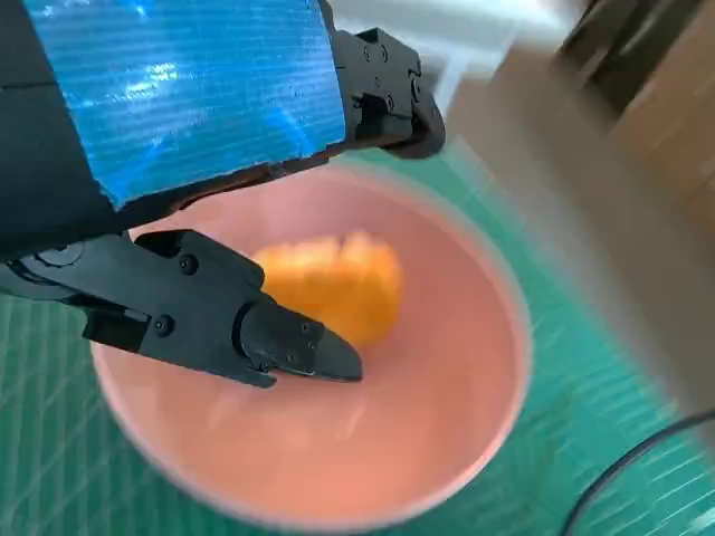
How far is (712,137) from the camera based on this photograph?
1.72 meters

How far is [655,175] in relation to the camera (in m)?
1.95

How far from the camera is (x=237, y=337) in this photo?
9.3 cm

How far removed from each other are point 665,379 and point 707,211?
36.68 inches

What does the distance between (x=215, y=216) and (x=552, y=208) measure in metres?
1.72

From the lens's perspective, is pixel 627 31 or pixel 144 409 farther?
pixel 627 31

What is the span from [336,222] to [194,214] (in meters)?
0.08

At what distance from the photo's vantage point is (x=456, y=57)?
857 millimetres

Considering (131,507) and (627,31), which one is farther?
(627,31)

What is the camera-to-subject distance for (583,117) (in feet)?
7.89

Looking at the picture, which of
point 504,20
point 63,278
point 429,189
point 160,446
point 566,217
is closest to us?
point 63,278

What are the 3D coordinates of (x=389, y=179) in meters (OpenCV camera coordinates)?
(0.036, -0.098, 0.470)

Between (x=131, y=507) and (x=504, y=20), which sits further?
(x=504, y=20)

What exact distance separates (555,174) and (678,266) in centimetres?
59.4

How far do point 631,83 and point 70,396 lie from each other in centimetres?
254.6

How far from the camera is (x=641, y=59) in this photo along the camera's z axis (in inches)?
79.92

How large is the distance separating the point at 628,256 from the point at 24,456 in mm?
1831

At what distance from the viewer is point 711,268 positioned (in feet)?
5.51

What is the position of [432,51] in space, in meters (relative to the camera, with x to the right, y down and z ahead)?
(0.149, -0.425, 0.844)

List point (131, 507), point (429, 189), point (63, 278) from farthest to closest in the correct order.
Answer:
point (429, 189) > point (131, 507) > point (63, 278)

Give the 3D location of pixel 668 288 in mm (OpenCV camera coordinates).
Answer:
(1106, 63, 1535)

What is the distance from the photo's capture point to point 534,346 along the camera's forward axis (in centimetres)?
35.2

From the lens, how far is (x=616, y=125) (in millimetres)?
2163
